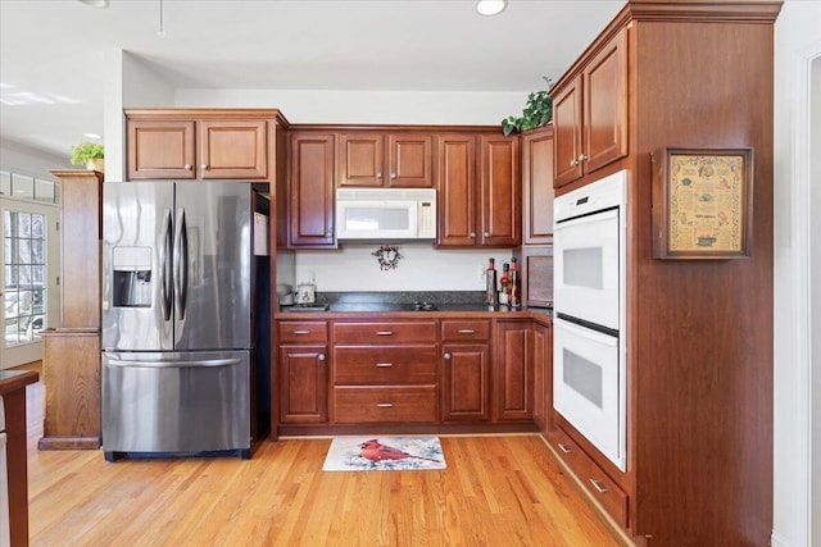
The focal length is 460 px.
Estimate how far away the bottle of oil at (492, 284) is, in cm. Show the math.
Edges: (490, 257), (492, 306)
Actual size: about 40.1 cm
Size in the image = sqrt((492 - 490)^2 + (306 - 257)^2) = 49 px
Depth = focal length * actual size / size in the image = 460 * 40.1 / 49 = 376.4 cm
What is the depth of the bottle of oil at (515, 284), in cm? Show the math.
Edges: (514, 256), (515, 307)
Actual size: about 39.5 cm
Size in the image = sqrt((515 - 514)^2 + (307 - 256)^2) = 51 px
Depth = focal length * actual size / size in the image = 460 * 39.5 / 51 = 356.3 cm
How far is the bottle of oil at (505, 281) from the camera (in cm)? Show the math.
Edges: (506, 262), (503, 305)
Actual size: about 33.8 cm
Size in the image = sqrt((506 - 503)^2 + (305 - 262)^2) = 43 px
Depth = focal length * actual size / size in the image = 460 * 33.8 / 43 = 361.6 cm
